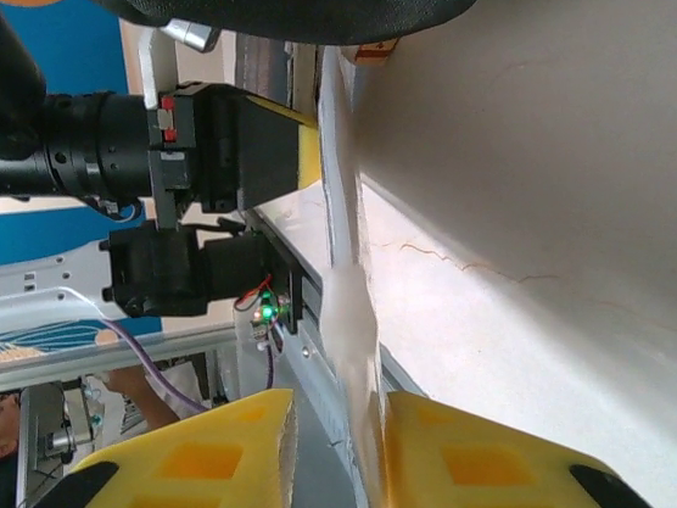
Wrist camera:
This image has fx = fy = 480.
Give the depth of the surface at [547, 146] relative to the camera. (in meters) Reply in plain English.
The surface at [547, 146] is at a depth of 0.134 meters.
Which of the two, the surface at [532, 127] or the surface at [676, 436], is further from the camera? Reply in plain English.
Seen from the camera, of the surface at [532, 127] and the surface at [676, 436] the further one is the surface at [532, 127].
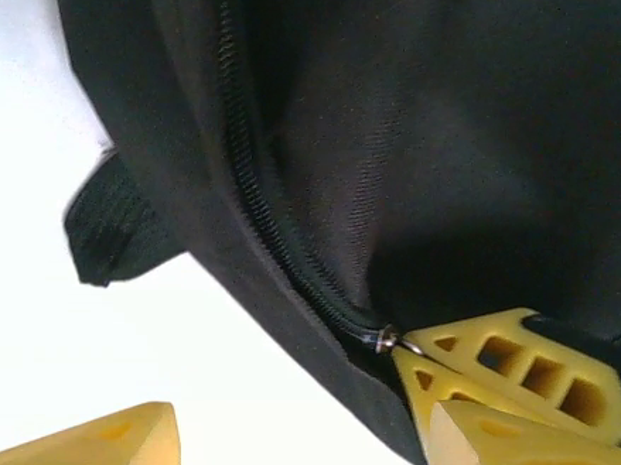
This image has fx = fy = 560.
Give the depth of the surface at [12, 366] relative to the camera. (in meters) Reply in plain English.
The surface at [12, 366] is at a depth of 0.214 meters.
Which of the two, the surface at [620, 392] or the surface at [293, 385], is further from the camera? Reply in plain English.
Seen from the camera, of the surface at [620, 392] and the surface at [293, 385] the further one is the surface at [293, 385].
